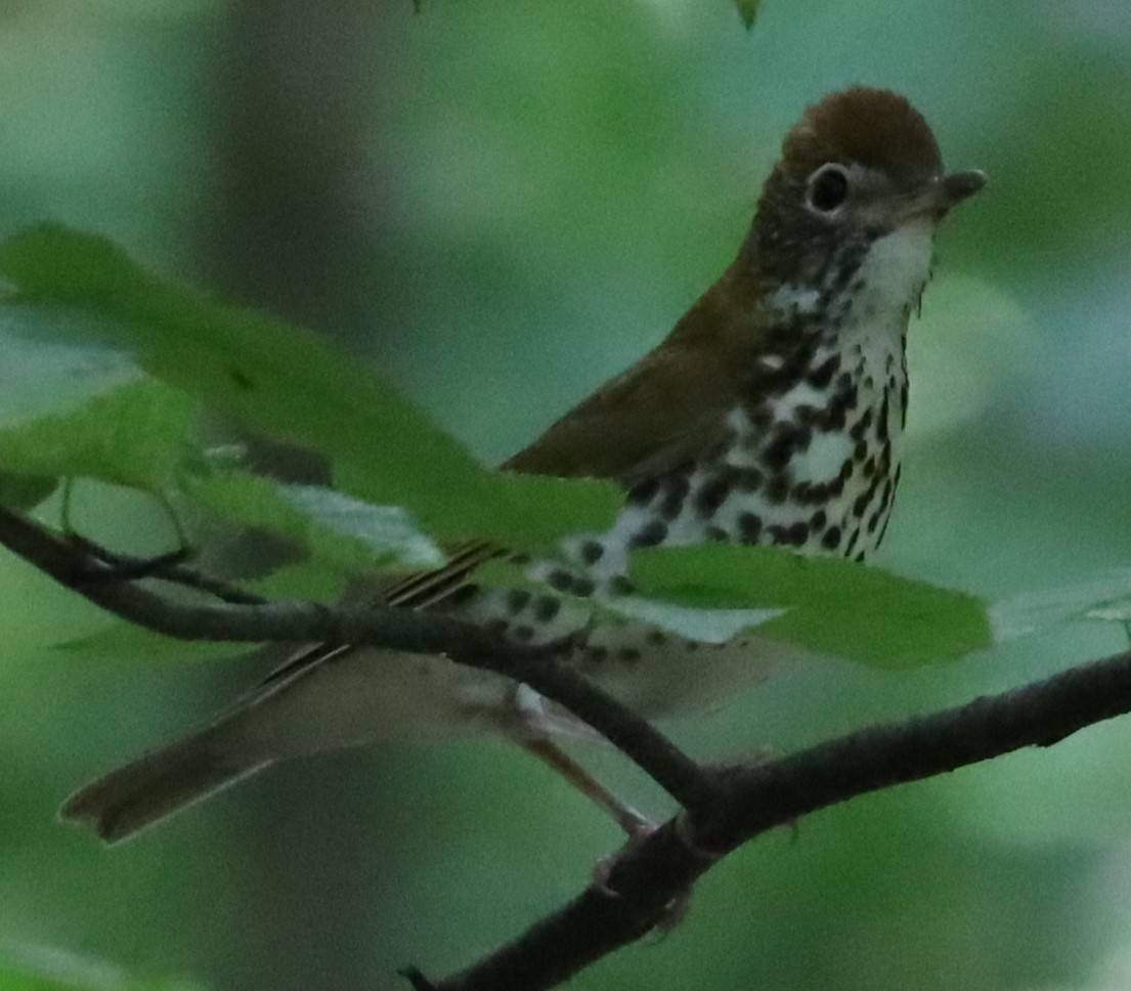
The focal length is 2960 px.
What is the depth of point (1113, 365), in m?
0.564
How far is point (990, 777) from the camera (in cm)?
58.7
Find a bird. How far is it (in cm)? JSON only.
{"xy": [679, 460], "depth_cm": 44.0}
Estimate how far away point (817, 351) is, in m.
0.466
